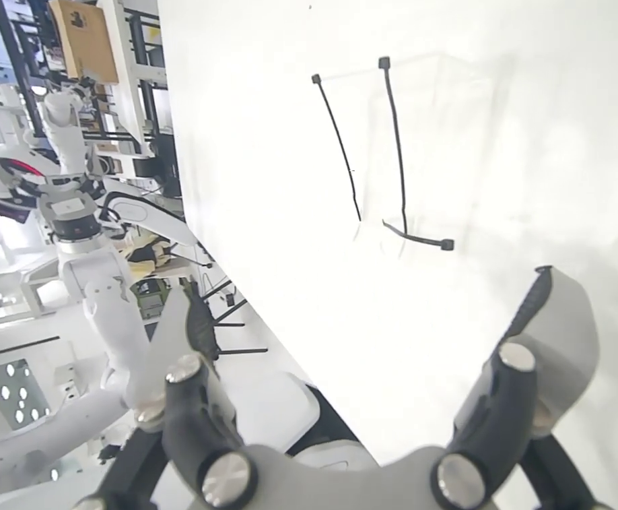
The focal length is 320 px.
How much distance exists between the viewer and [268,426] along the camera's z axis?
1.846 ft

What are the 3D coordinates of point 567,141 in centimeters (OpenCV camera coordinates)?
(11.1, -4.9, 11.7)

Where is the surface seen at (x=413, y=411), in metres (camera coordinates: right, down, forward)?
(0.084, 0.122, 0.223)

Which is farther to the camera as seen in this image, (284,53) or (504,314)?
(284,53)

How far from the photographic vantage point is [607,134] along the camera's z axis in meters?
0.10

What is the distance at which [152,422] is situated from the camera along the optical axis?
0.08m

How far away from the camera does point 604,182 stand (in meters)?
0.11

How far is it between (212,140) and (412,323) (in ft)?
1.47

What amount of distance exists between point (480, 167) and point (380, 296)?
0.12 metres

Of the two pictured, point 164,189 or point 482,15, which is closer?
point 482,15

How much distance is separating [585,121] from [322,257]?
22.0 cm

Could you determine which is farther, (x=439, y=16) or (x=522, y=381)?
(x=439, y=16)

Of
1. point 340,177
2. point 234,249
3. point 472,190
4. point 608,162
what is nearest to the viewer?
point 608,162

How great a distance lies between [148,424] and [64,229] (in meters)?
0.63

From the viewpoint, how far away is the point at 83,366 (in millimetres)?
5314

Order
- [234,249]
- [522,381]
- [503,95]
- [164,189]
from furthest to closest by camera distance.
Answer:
[164,189]
[234,249]
[503,95]
[522,381]

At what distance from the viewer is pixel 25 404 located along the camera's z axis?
4.98 metres

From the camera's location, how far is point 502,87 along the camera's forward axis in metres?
0.14

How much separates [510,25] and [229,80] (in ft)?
1.18

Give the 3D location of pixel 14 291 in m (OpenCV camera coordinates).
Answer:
(-4.336, 0.563, 5.232)

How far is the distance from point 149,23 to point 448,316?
2739 mm

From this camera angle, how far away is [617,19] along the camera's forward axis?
99 mm

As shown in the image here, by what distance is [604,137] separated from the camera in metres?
0.11
